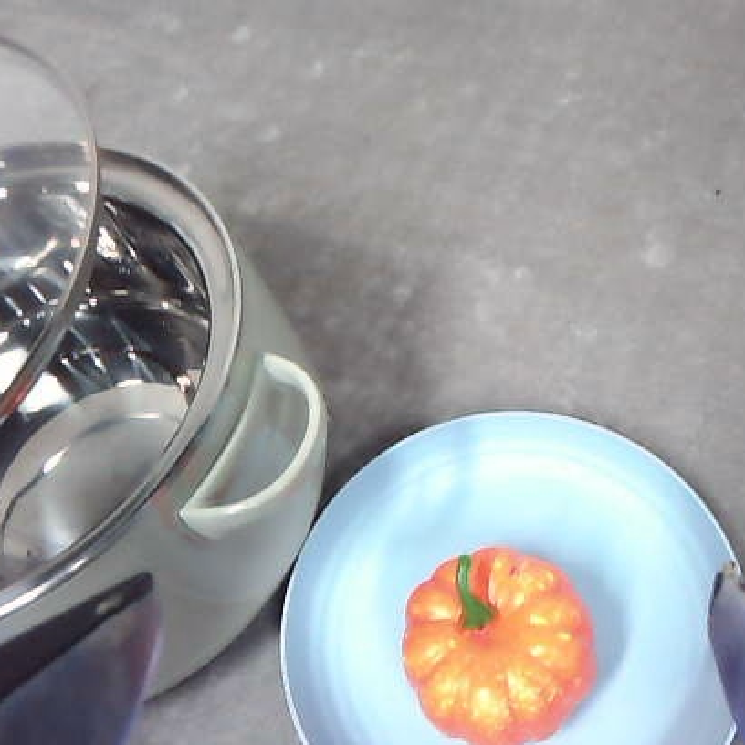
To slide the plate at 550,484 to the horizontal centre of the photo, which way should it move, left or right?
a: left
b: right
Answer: a: left
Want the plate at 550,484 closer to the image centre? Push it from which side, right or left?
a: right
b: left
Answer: a: right
